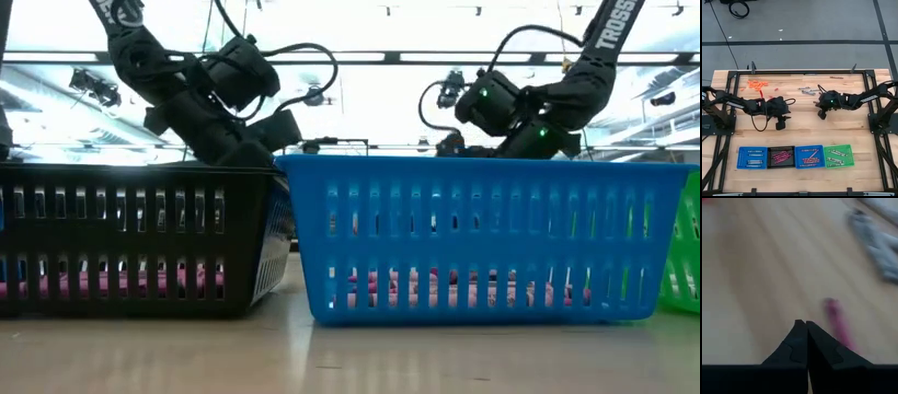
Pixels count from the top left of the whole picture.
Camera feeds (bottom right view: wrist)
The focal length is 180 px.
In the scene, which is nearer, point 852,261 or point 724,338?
point 724,338

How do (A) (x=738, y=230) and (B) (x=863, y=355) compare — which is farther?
(A) (x=738, y=230)

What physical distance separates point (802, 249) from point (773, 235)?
1.41 inches

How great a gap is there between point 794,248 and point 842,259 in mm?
46

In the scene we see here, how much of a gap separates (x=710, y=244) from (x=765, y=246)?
0.060 m

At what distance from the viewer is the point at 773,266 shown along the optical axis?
15.8 cm

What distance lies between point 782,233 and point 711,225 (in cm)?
8.2

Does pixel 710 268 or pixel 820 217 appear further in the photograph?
pixel 820 217

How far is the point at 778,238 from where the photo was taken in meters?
0.173

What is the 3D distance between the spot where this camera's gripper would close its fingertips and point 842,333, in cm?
3.2

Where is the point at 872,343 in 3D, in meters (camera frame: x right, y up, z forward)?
(0.049, -0.033, 0.124)

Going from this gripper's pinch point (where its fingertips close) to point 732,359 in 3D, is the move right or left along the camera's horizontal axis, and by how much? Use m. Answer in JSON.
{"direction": "left", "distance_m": 0.053}

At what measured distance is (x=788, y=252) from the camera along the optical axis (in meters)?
0.165

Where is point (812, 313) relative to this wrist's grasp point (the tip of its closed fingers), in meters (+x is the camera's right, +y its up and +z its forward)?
(0.005, 0.006, 0.027)

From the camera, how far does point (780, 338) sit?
129 mm

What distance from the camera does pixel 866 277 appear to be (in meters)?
0.148

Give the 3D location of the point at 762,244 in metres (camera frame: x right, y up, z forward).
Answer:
(-0.036, 0.050, 0.172)

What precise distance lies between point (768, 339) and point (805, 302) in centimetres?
4.0

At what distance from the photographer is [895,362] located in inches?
4.63

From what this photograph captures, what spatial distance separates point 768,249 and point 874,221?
0.350ft

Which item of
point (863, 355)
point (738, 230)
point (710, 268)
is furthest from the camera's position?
point (738, 230)

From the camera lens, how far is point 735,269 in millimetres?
160

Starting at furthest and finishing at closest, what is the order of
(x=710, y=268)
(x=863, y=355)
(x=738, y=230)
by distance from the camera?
(x=738, y=230) > (x=710, y=268) > (x=863, y=355)

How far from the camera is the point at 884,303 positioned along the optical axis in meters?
0.137

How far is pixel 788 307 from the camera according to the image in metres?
0.140

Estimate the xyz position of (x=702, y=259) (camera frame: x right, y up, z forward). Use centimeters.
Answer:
(-9.5, 3.6, 16.8)

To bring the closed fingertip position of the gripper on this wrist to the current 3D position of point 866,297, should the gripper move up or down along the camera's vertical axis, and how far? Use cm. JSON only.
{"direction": "up", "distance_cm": 1.8}
